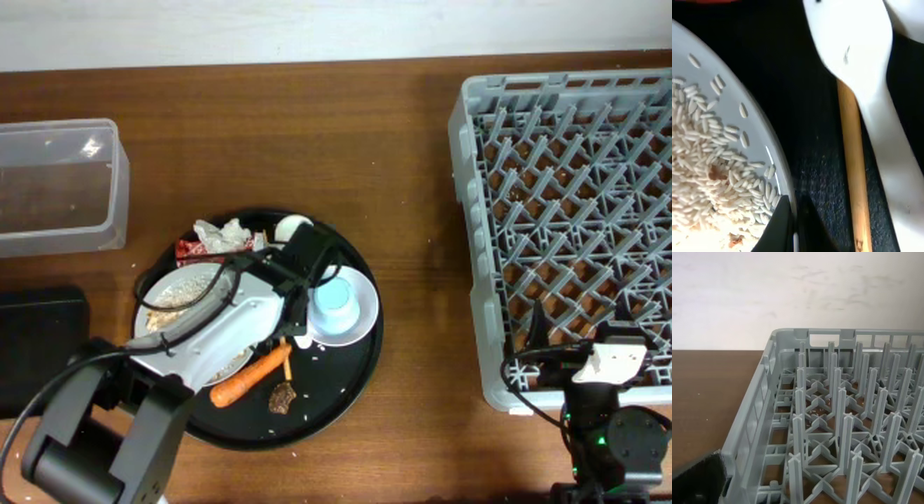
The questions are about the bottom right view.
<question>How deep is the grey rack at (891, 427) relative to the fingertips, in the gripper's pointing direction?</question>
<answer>140 millimetres from the fingertips.</answer>
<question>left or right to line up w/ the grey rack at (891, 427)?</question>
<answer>I'd say right.</answer>
